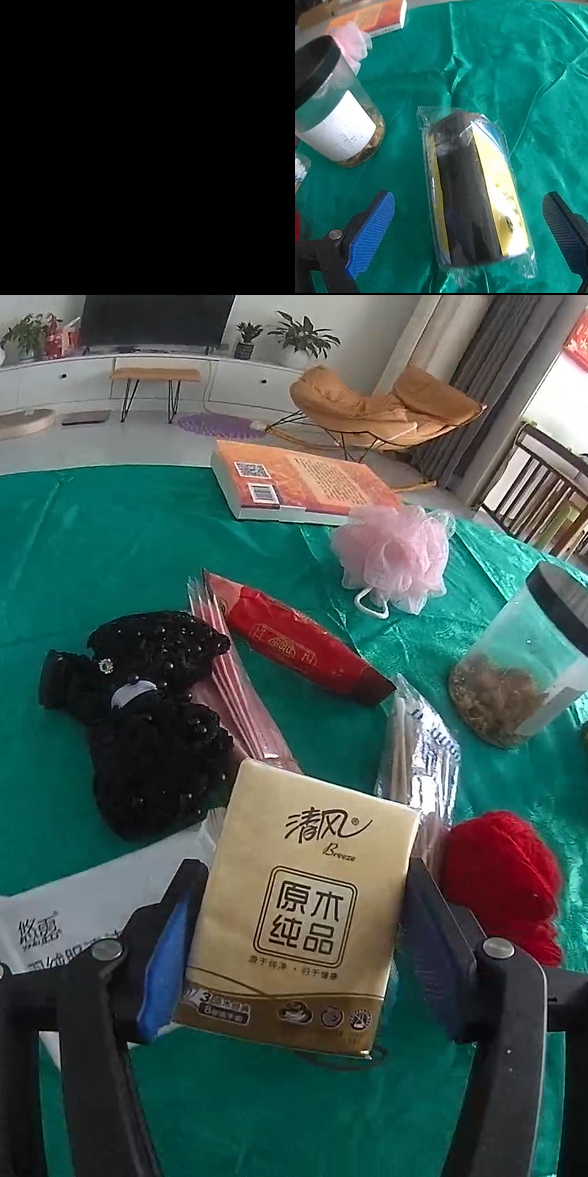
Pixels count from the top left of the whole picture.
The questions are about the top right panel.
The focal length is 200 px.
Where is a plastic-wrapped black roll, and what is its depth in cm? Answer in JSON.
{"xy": [476, 198], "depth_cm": 11.9}
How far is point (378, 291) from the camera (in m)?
0.129
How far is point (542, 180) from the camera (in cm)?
17.5
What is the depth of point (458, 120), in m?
0.144
